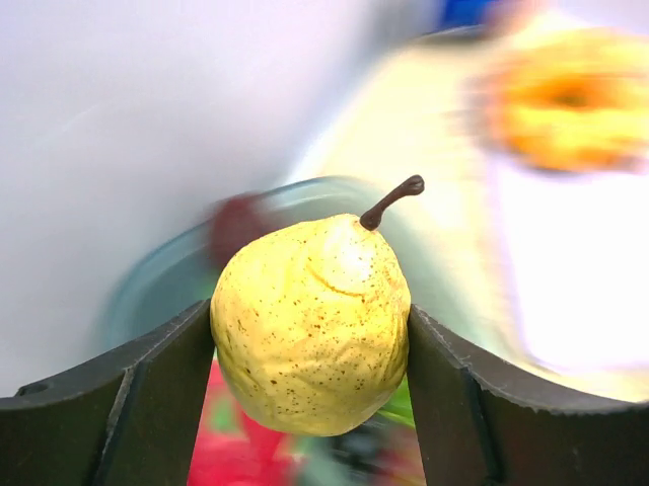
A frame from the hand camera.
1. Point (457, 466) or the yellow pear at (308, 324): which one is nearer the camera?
Point (457, 466).
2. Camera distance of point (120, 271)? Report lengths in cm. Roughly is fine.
~28 cm.
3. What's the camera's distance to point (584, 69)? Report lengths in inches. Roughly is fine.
~14 in.
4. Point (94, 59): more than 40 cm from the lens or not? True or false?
False.
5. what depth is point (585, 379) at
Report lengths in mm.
~339 mm.
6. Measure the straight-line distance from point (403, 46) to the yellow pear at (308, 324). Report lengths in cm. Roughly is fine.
~43 cm.
